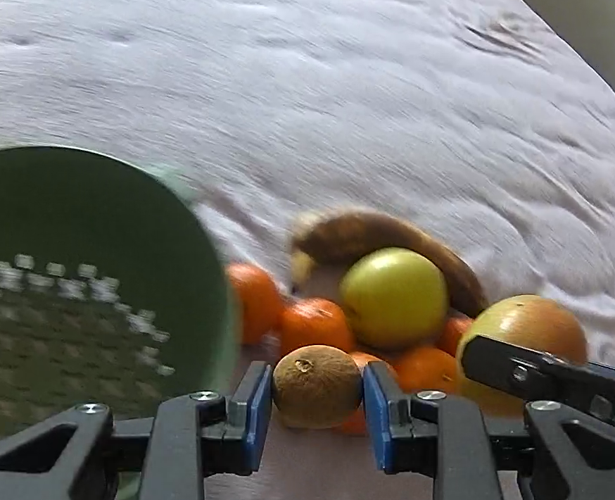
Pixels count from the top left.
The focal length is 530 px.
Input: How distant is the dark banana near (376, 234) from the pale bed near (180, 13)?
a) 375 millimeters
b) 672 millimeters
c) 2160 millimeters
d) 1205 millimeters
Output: a
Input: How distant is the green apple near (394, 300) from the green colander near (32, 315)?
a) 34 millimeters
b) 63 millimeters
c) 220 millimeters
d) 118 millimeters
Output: c
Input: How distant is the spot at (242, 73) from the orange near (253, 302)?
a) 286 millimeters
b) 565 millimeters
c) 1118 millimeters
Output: a
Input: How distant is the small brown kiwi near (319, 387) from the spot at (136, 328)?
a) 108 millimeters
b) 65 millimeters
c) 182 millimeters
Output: c
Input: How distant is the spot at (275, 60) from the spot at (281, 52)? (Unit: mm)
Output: 25 millimeters.
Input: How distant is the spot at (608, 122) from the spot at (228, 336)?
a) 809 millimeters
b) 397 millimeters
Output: a
